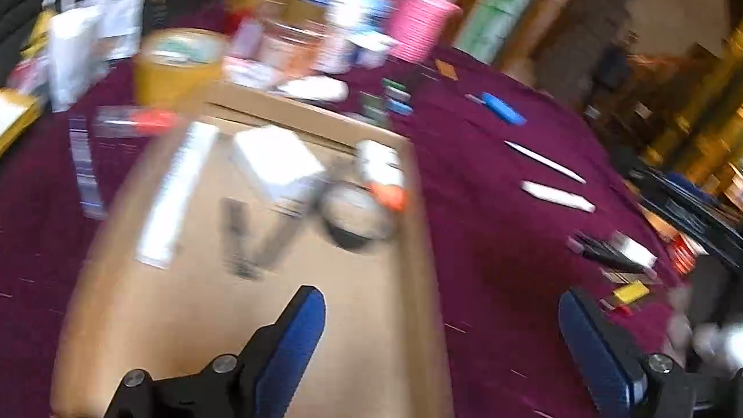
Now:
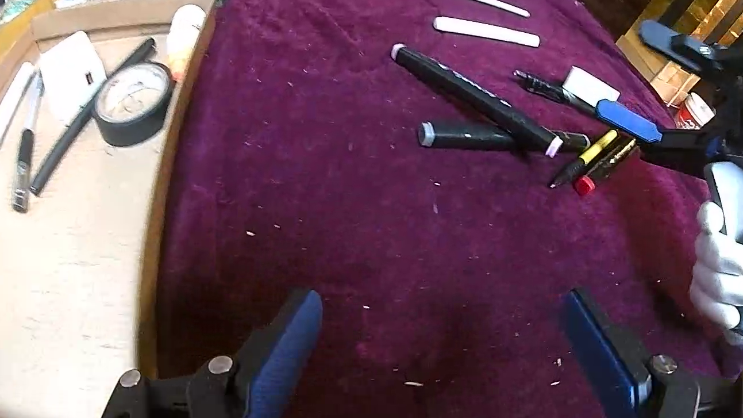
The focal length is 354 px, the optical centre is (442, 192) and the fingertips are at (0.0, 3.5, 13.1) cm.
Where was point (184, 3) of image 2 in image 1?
[372, 137]
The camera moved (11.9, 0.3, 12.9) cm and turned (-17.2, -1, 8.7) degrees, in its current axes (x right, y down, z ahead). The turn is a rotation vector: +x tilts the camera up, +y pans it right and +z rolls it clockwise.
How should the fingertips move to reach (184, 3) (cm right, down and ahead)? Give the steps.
Same point in image 1: (372, 137)
Lens distortion: too large to triangulate
Estimated depth ≈ 18.3 cm
Right of the camera ≈ -19.3 cm
Down from the camera ≈ -14.2 cm
Offset = (right, down, depth) - fingertips = (-19.3, -14.2, 18.3) - (0.0, 3.5, 13.1) = (-19.3, -17.7, 5.2) cm
Between the fingers? no
